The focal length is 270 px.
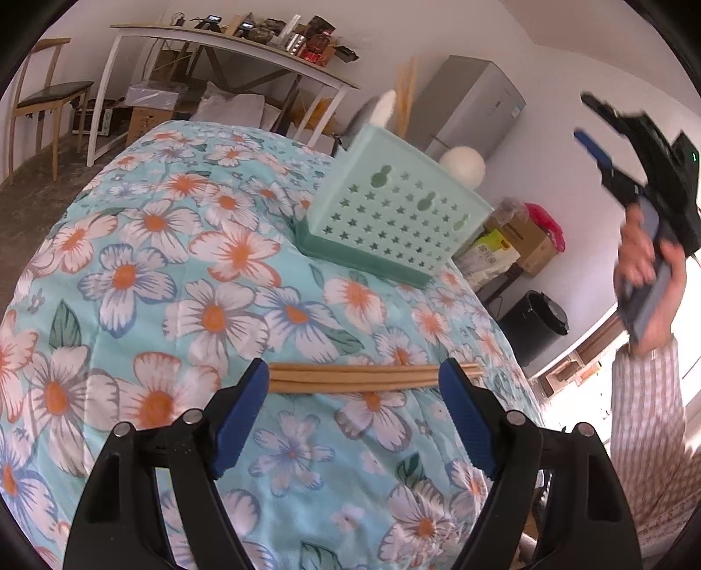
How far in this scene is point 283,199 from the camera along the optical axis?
0.949 feet

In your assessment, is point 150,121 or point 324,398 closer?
point 324,398

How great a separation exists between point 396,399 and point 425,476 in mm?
63

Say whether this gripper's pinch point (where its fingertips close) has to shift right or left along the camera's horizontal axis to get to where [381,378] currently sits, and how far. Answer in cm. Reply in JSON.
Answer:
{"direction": "right", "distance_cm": 2.3}

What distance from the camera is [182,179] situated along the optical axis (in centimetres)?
21.0

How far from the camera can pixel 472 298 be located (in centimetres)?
39.4

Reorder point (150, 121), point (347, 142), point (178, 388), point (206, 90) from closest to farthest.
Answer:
point (178, 388) < point (347, 142) < point (150, 121) < point (206, 90)

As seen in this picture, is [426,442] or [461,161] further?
[461,161]

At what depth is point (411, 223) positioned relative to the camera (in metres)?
0.27

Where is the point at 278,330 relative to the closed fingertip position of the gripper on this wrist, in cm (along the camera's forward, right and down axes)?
(4.2, -4.7, -1.2)

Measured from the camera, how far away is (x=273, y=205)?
10.45 inches

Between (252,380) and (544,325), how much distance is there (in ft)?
5.13

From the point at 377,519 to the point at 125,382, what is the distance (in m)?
0.15

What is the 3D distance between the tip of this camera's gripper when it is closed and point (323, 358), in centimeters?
5.2

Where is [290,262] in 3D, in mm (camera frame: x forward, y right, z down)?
(212, -48, -27)

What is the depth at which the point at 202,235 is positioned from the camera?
18.0 centimetres

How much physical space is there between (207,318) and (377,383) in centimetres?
12.2

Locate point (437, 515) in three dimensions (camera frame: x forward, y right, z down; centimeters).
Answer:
(12.9, 5.8, 14.7)

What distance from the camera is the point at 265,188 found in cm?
27.9

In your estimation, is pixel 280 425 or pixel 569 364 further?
pixel 569 364

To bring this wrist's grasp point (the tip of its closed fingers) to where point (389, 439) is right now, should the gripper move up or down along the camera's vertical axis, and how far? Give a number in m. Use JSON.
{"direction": "down", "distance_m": 0.061}

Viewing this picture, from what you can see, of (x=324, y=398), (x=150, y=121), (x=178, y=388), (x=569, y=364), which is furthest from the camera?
(x=569, y=364)

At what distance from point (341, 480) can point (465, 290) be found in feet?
1.16

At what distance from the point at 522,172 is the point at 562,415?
2.03 metres

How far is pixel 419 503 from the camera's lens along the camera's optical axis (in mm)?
130

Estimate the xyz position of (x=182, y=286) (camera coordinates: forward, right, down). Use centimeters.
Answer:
(14.7, -10.6, -0.6)

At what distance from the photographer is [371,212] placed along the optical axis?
250 mm
